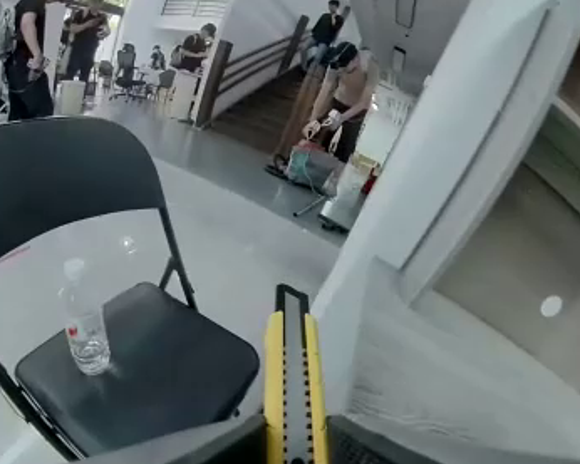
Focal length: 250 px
Identify the one closer to the camera: the spot at (282,226) or the spot at (356,344). Reply in plain English. The spot at (282,226) and the spot at (356,344) differ in depth, and the closer of them is the spot at (356,344).
Depth comparison between the spot at (322,267) and the spot at (285,381): which is farther? Reply in plain English. Of the pair the spot at (322,267) and the spot at (285,381), the one farther out is the spot at (322,267).
Which is closer to where the photo was taken from, the spot at (270,129) or the spot at (220,287)? Reply in plain English. Between the spot at (270,129) and the spot at (220,287), the one closer to the camera is the spot at (220,287).
What distance separates the spot at (235,245) from the camera? Reply in plain English. Seen from the camera, the spot at (235,245) lies at a depth of 1.75 meters.
Q: distance between the spot at (220,287) and the spot at (282,226)? Reply in plain English. The Euclidean distance from the spot at (220,287) to the spot at (282,226) measures 0.58 meters.
